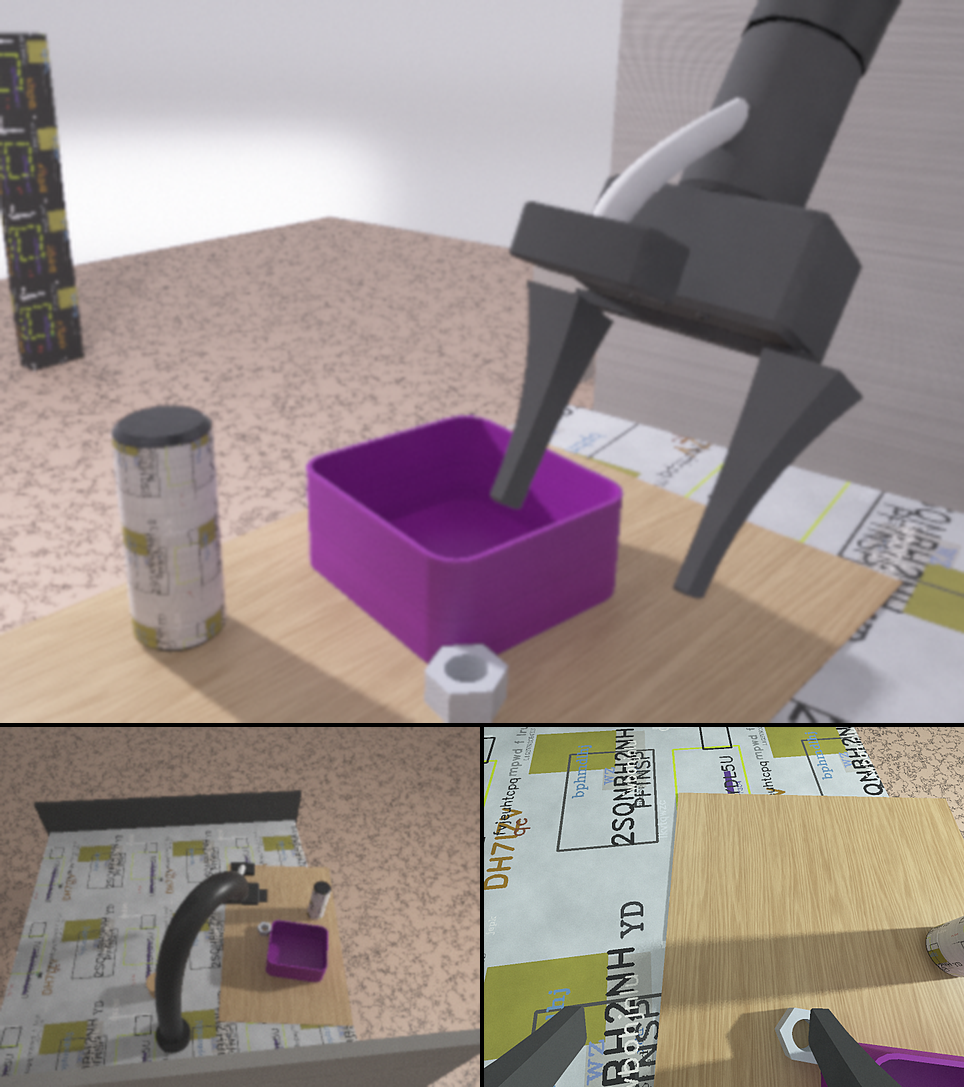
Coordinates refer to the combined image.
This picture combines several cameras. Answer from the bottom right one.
Kindly provide the distance between the nut seen at 786,1037 and the surface at 787,917. Report lengths in cm. Answer in JSON. -> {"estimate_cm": 11.4}
Checking: how far is the surface at 635,752 from the surface at 945,988? Report lengths in cm. Answer in JSON. -> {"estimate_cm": 46.2}
I'd like to know the distance between the surface at 602,728 and the surface at 734,820. Report lengths in cm. Answer in JSON. -> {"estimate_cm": 25.6}
Distance between the surface at 931,793 and the surface at 956,956 please
Report lengths in cm. Answer in JSON. -> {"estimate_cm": 197.6}
The surface at 931,793 is how far from the camera? Report lengths in cm. Answer in JSON. -> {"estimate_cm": 163.7}
Tell me the distance from the viewpoint to the nut seen at 786,1037. Report lengths in cm. Answer in JSON. -> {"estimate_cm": 20.4}
Which of these two is further from the camera: the surface at 602,728, the surface at 945,988? Answer in JSON. -> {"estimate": "surface at 602,728"}
Find the distance between the surface at 635,752 and the camera. Report lengths in cm. Answer in JSON. -> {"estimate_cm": 35.5}
